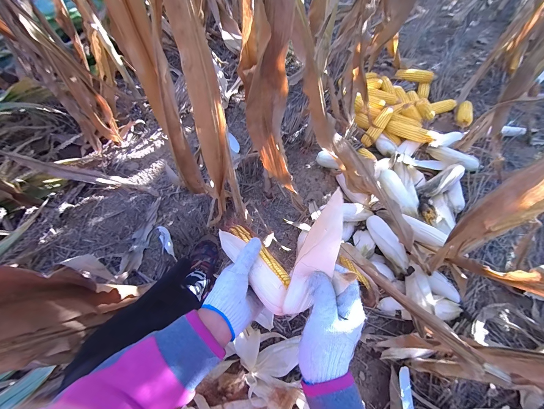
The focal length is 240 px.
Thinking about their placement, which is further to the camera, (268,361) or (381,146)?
(381,146)

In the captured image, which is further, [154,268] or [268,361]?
[154,268]

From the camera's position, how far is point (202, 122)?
1.164 feet

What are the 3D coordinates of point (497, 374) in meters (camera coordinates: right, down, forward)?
(0.340, 0.257, 0.356)

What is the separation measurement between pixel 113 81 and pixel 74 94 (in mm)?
215

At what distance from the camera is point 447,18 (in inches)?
59.40

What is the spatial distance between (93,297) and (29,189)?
0.713 meters

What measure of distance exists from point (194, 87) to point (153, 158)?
2.331 ft

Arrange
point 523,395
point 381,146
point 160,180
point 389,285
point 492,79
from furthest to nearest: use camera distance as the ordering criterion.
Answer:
point 492,79
point 381,146
point 160,180
point 523,395
point 389,285

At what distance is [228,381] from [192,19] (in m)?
0.733

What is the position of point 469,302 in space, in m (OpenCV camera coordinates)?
(0.583, 0.288, 0.695)

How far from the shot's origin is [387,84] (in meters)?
1.178

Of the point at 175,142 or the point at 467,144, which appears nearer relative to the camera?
the point at 175,142

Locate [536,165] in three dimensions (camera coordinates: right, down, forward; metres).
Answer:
(0.391, -0.057, 0.349)

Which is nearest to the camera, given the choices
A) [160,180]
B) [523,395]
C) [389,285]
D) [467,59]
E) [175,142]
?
[175,142]

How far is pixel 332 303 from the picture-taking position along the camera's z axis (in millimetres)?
282

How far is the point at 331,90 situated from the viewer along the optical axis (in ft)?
2.657

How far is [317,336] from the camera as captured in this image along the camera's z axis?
266 millimetres

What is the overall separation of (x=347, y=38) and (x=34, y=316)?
140.1 cm

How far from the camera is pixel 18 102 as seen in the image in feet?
2.801

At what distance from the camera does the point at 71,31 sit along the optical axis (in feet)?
2.409

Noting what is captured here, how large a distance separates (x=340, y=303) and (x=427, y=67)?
66.42 inches

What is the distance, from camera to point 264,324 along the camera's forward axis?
640 mm
